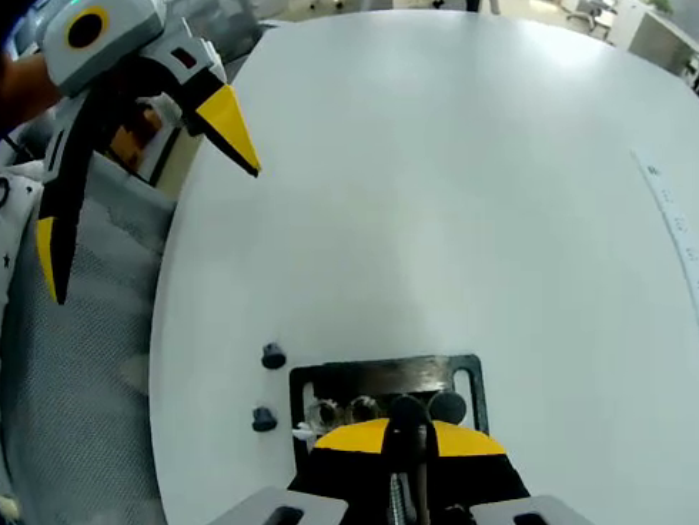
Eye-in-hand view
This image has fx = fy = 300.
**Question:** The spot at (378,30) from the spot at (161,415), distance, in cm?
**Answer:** About 63.2 cm.

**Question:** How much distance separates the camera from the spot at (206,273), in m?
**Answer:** Looks like 0.266 m.

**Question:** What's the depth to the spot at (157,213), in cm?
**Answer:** The depth is 30.3 cm.

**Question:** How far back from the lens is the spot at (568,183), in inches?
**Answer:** Estimated at 9.7 in.

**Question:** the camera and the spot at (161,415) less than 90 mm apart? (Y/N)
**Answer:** N

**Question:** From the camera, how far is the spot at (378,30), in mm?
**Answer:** Roughly 430 mm.

